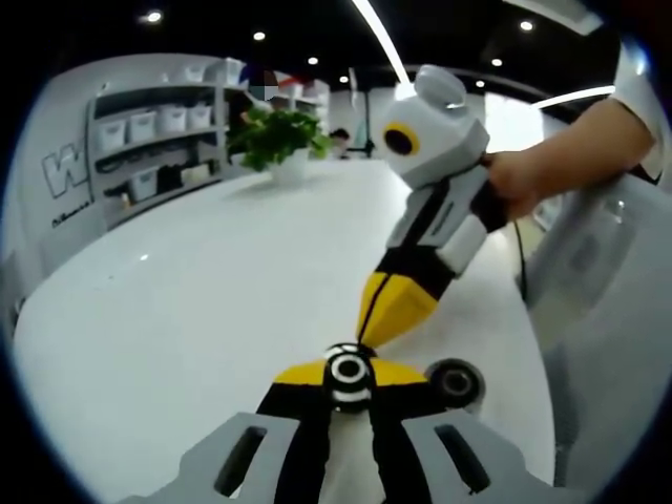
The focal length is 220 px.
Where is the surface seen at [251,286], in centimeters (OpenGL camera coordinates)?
(-9.9, -3.0, -22.7)

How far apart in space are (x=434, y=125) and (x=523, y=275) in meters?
0.210

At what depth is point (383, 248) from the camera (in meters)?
0.297

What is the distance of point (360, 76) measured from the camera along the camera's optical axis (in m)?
4.027

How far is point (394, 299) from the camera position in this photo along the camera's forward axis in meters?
0.116

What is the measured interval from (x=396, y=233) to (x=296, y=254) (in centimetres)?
15.6

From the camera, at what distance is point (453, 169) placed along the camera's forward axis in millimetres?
130

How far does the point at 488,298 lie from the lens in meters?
0.193

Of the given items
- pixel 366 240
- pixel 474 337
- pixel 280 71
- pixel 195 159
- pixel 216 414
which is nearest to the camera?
pixel 216 414

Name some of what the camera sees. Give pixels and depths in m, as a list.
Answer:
- wheel [347,372]: 0.116 m

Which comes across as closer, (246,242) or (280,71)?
(246,242)

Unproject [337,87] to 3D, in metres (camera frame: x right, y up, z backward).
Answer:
(-0.140, 4.130, -4.273)

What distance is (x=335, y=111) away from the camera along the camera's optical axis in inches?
180.51

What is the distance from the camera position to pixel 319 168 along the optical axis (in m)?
1.161

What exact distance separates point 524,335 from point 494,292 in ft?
0.219

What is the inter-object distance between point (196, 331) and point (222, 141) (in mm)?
2453

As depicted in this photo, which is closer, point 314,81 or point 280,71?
point 280,71

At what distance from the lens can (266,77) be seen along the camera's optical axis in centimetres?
265.4
